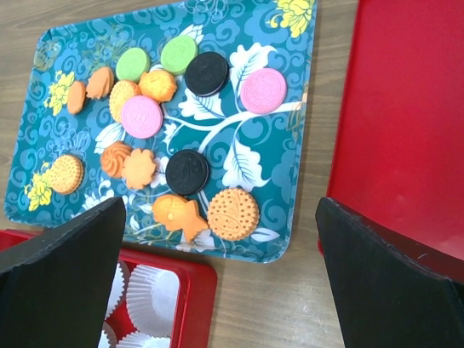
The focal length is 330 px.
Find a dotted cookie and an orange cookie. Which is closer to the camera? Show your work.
Dotted cookie: pixel (65, 174), depth ≈ 39.2 cm
Orange cookie: pixel (232, 214), depth ≈ 29.9 cm
Depths: 29.9 < 39.2
Answer: orange cookie
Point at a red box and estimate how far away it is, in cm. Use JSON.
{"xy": [196, 276], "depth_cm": 27.5}
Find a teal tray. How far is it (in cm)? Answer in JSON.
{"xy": [251, 151], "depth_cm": 31.4}
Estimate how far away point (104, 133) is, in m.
0.392
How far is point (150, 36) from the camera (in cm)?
38.8
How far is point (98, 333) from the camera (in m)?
0.126
